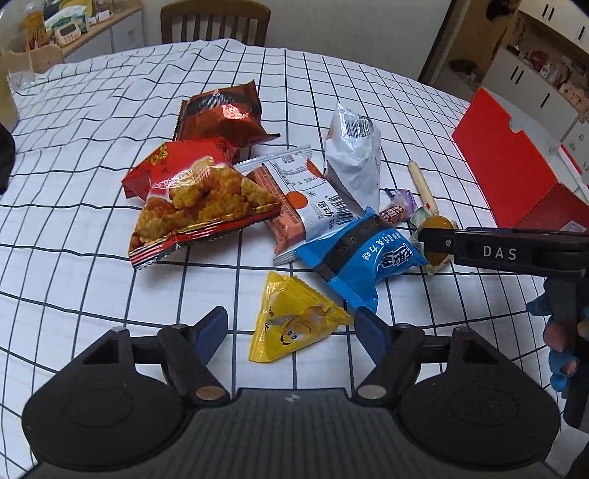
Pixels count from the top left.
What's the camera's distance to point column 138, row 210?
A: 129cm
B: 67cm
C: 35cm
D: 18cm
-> D
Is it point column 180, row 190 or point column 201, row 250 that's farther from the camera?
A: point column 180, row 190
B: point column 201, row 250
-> B
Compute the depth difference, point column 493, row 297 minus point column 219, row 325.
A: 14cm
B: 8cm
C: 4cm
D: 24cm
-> B
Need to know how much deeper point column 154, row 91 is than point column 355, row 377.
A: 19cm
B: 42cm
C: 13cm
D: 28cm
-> C
